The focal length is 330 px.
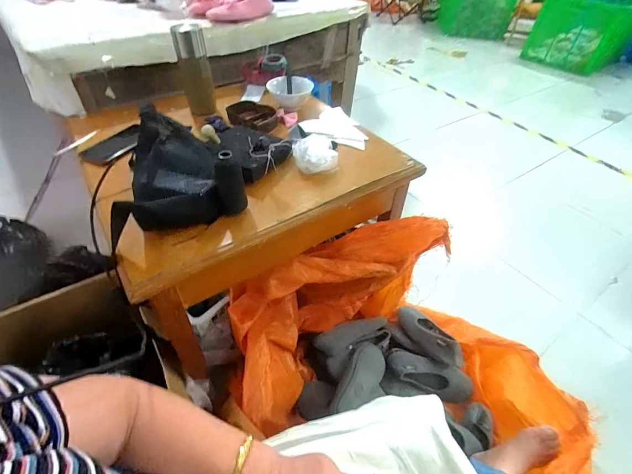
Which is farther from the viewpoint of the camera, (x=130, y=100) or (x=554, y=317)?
(x=554, y=317)

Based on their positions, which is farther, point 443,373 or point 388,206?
point 443,373

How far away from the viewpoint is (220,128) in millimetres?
793

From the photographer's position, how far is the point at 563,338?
43.98 inches

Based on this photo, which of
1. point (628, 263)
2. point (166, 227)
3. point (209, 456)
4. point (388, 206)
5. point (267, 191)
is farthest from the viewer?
point (628, 263)

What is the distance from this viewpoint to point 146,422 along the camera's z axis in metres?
0.35

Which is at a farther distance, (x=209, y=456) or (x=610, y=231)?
(x=610, y=231)

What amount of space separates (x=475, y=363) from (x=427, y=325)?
174mm

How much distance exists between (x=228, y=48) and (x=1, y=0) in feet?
3.47

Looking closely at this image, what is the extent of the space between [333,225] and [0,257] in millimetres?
1156

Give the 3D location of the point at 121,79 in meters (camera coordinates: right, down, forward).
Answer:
(-0.501, -0.404, 0.849)

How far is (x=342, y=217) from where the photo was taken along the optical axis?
68.7 centimetres

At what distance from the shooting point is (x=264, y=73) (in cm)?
100.6

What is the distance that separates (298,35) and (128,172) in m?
0.77

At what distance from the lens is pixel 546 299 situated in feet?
4.03

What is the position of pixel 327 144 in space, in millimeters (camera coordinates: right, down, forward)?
(24, -196, 700)

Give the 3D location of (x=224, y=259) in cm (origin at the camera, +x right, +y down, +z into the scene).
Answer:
(-15.1, 3.8, 54.2)

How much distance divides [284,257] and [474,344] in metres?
0.71

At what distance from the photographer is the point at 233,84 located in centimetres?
102.9

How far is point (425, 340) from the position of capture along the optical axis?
95.5 cm

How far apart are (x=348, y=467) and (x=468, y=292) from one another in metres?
1.15

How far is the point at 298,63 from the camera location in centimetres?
118.1

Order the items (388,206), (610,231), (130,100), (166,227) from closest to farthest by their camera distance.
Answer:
(166,227)
(388,206)
(130,100)
(610,231)
